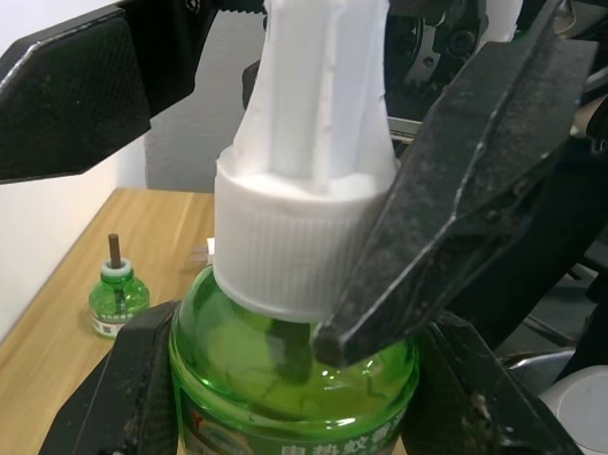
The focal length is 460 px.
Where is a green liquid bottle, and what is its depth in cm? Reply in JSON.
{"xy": [291, 391], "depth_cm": 6.2}
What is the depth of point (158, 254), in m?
0.453
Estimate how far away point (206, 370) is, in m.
0.067
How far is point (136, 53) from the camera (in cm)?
9.1
